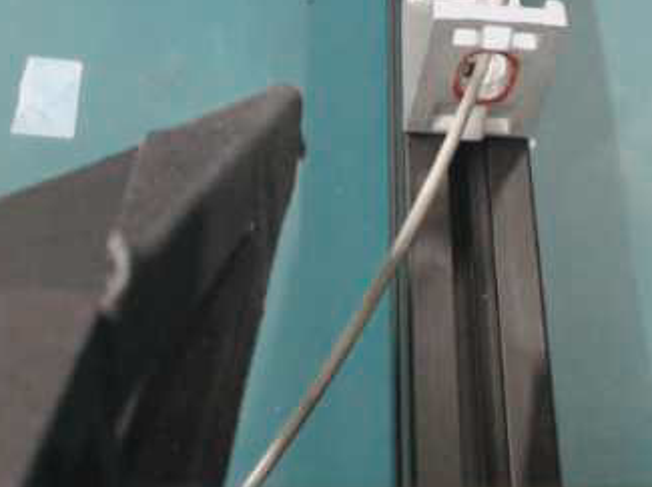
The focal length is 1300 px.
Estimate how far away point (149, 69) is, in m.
0.243
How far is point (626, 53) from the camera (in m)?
0.266
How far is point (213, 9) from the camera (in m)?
0.255
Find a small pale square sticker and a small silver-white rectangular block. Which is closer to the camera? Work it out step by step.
Small pale square sticker: pixel (51, 79), depth ≈ 23.8 cm
Small silver-white rectangular block: pixel (448, 29), depth ≈ 17.9 cm
Comparison: 17.9 < 23.8
Closer to the camera: small silver-white rectangular block
